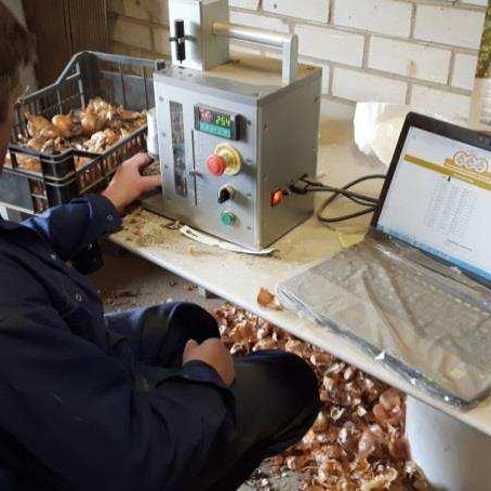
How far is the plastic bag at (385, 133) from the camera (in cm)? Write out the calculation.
Edge pixels: (384, 101), (363, 155)
True size: about 15.3 cm
Size in pixels = sqrt((384 - 363)^2 + (155 - 101)^2) = 58 px
Focal length: about 640 px
Depth = focal length * true size / size in pixels = 640 * 15.3 / 58 = 168.8 cm
